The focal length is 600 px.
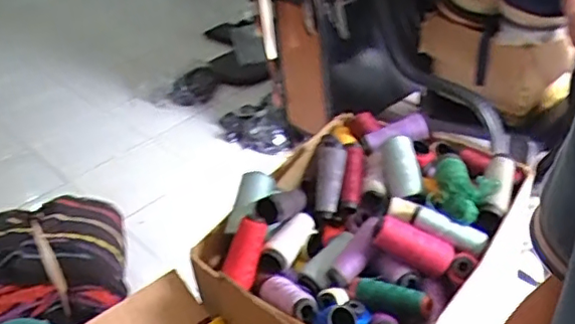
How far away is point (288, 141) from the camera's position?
8.231ft

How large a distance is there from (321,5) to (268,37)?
299 mm

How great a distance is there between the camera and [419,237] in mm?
850

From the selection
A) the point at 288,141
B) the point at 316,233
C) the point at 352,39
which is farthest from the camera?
the point at 288,141

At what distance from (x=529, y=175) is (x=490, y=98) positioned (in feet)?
3.224

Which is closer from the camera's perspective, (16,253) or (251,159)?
(16,253)

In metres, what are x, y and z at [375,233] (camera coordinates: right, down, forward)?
(0.127, 0.104, 0.870)

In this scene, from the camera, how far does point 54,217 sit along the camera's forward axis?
1711 millimetres

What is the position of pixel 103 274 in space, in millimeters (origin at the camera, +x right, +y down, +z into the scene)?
(-510, 310, 1662)

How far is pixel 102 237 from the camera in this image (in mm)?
1805

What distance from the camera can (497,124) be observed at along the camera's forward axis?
181.6cm

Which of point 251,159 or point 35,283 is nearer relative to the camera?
point 35,283

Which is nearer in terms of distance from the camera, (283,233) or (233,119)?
(283,233)

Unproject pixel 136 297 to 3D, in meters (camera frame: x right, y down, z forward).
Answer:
(-0.213, 0.190, 0.844)

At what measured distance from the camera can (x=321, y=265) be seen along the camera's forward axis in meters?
0.882

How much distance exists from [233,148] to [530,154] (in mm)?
1207

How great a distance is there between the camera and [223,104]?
2867 millimetres

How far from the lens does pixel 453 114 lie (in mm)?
1970

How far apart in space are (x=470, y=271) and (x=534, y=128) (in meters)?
1.251

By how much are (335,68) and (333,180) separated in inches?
51.83

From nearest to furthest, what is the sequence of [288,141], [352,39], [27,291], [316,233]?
[316,233] → [27,291] → [352,39] → [288,141]

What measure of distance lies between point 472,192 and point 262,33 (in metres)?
1.492

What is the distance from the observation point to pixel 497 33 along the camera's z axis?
181.6 centimetres
